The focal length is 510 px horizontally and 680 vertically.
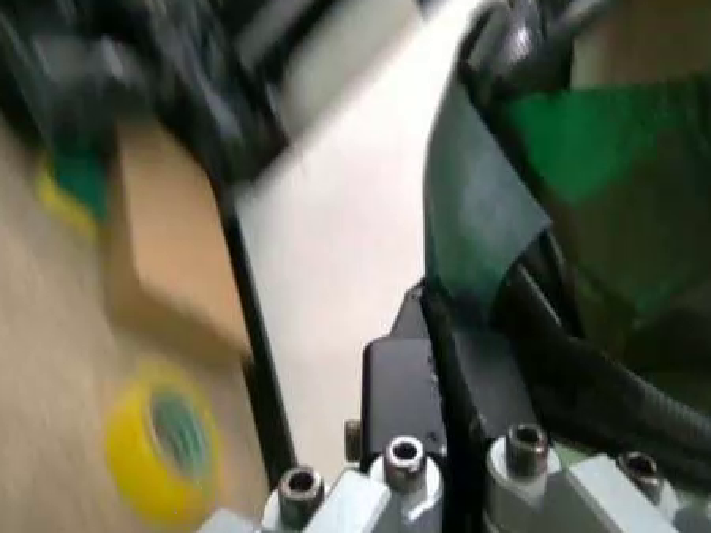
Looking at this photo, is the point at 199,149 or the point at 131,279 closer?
the point at 131,279

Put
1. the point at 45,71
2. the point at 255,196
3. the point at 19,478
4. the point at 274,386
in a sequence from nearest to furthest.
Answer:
the point at 19,478, the point at 45,71, the point at 274,386, the point at 255,196

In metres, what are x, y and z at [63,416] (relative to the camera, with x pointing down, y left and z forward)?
(0.106, 0.272, 0.479)

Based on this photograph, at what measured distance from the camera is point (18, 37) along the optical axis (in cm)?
56.0

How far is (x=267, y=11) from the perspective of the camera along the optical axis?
1.187m

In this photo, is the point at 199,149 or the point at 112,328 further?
the point at 199,149

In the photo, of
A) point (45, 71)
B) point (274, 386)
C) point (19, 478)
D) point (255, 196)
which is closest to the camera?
point (19, 478)

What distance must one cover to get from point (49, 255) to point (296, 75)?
2.623 feet

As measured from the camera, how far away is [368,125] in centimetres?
85.0

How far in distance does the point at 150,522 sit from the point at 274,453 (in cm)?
23.3

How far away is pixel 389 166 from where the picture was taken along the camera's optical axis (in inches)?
31.33

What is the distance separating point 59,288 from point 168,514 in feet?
0.697

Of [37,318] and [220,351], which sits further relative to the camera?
[220,351]

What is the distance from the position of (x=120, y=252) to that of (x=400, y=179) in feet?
1.275

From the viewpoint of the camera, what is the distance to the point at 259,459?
0.715 meters

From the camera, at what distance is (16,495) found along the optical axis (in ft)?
1.322

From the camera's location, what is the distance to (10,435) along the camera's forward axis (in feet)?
1.389

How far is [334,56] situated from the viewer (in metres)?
1.202

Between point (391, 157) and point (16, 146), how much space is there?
481mm

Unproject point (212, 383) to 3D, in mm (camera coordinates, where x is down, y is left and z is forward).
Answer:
(122, 198, 708)

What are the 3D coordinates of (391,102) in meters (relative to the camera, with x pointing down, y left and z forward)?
(-0.195, -0.057, 0.840)

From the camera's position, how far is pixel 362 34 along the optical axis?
3.855 ft

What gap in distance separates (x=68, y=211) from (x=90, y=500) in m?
0.267
